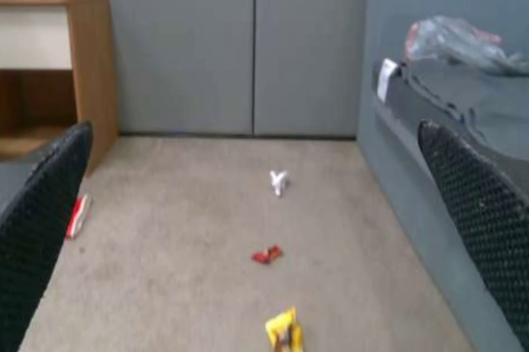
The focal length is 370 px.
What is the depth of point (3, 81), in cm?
139.9
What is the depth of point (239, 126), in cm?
156.4
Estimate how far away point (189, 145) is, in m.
1.497
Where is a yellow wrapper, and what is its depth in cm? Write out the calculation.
Position in the image: (283, 328)
Opposite edges: (272, 346), (302, 337)
Size in pixels = √((302 − 272)² + (346 − 337)²) = 31 px
Actual size ≈ 5.6 cm
Depth = focal length × actual size ÷ size in pixels = 370 × 5.6 ÷ 31 = 66.8 cm
